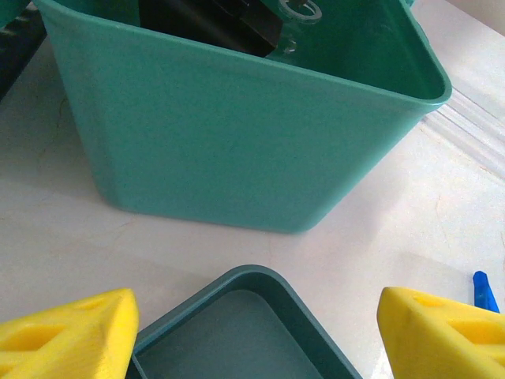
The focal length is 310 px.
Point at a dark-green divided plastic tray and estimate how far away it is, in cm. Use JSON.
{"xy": [246, 328], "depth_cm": 16.7}
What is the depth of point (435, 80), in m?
0.128
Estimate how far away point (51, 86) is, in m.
0.224
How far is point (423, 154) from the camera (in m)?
0.303
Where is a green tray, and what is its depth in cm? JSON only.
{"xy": [199, 132], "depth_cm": 12.4}
